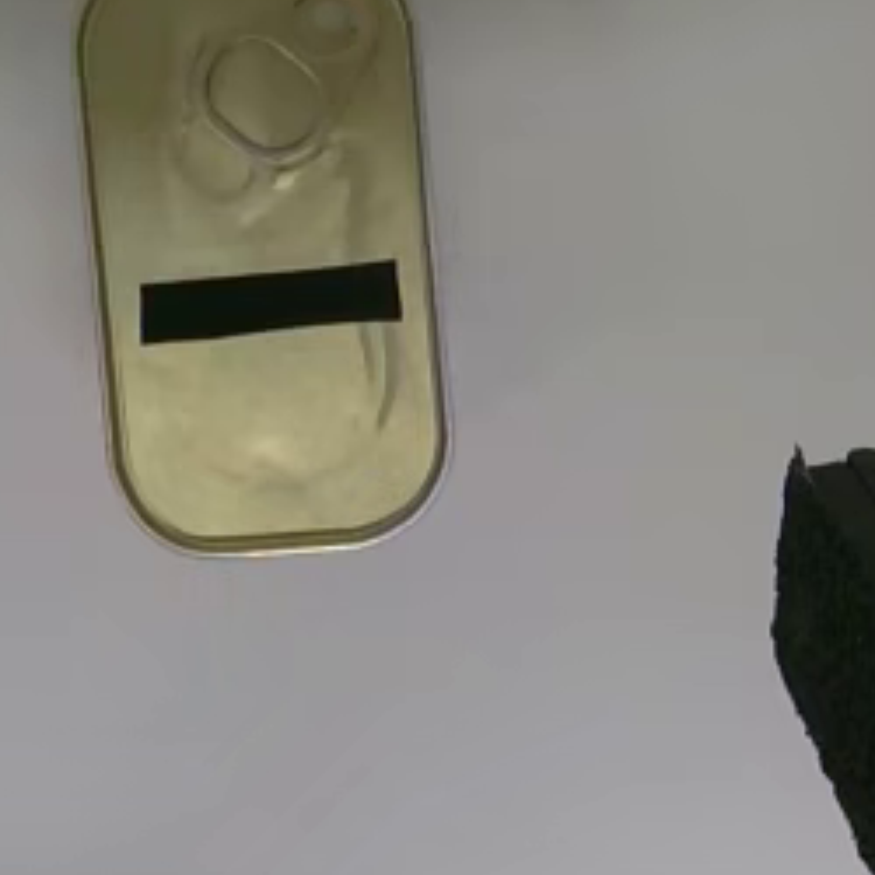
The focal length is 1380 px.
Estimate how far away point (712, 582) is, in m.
0.28
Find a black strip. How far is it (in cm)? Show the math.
Location: (246, 306)
Opposite edges: (142, 315), (396, 290)
Size in pixels = sqrt((396 - 142)^2 + (315 - 290)^2) = 255 px
Actual size ≈ 4.2 cm
Distance from the camera = focal length * actual size / size in pixels = 1380 * 4.2 / 255 = 22.7 cm
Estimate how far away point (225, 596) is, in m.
0.28
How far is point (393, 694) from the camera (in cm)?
28.0
